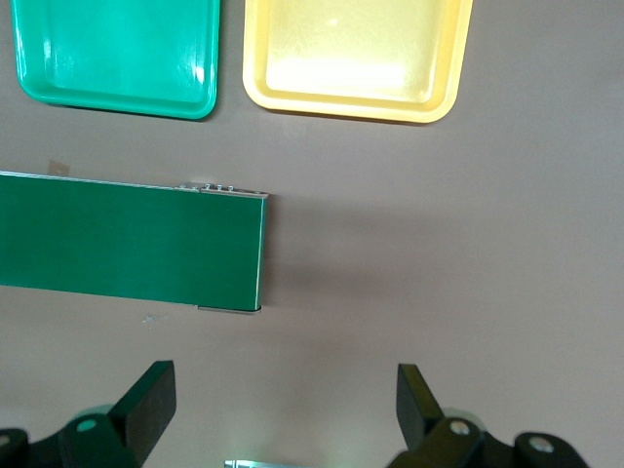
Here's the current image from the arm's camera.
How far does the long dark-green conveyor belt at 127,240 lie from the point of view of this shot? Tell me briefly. The depth is 0.474 m.
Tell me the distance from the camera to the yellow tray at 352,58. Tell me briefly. It's about 0.478 m away.
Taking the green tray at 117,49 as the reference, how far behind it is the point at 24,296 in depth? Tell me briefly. Around 0.092 m deeper.
